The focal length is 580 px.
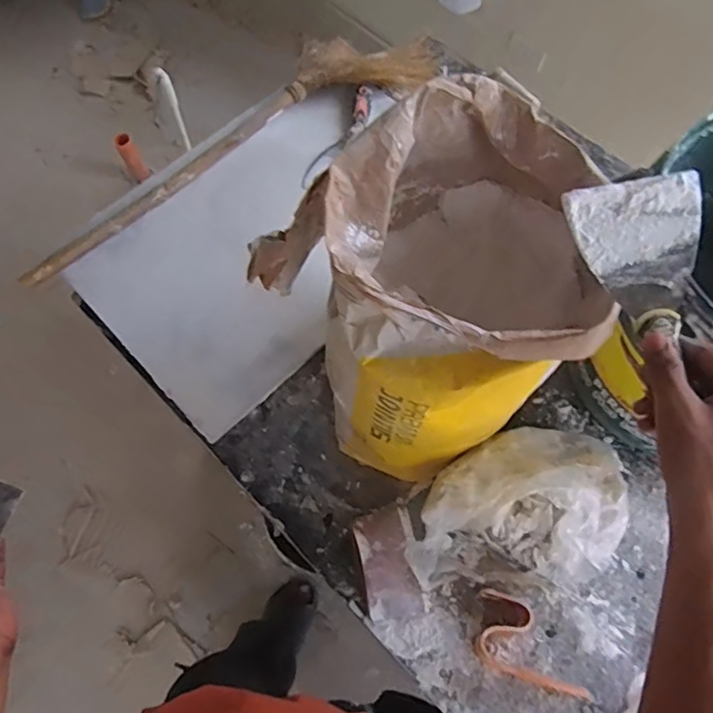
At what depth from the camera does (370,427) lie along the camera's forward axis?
0.688 metres

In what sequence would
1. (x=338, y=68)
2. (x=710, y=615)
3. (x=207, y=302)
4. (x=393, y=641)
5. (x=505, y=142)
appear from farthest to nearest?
1. (x=338, y=68)
2. (x=207, y=302)
3. (x=393, y=641)
4. (x=505, y=142)
5. (x=710, y=615)

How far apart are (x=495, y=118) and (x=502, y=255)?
6.60 inches

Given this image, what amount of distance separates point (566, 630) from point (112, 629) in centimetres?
116.6

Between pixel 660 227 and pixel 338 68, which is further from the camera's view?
pixel 338 68

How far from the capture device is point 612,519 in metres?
0.672

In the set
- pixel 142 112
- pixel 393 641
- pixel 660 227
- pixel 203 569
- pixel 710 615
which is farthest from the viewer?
pixel 142 112

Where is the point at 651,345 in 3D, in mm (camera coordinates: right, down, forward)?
(209, -7, 413)

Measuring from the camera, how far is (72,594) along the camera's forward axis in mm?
1437

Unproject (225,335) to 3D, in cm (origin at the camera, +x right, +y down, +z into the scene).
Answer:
(-18.5, -2.9, 82.4)

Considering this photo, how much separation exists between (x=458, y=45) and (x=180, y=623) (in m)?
1.924

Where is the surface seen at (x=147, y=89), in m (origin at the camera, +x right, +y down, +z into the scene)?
(-0.739, -0.945, 2.069)

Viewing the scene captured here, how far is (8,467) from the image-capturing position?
1.712 metres

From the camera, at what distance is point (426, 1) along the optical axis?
2.511 m

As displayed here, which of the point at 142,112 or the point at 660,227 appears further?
the point at 142,112

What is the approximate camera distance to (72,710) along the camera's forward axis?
54.01 inches

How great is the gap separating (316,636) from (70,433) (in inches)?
38.28

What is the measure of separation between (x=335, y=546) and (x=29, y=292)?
148.3 cm

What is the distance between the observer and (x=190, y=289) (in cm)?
84.9

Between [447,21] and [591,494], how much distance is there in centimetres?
183.7

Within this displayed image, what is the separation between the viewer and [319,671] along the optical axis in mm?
1334

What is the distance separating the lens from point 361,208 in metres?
0.576

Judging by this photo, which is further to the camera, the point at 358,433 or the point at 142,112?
the point at 142,112
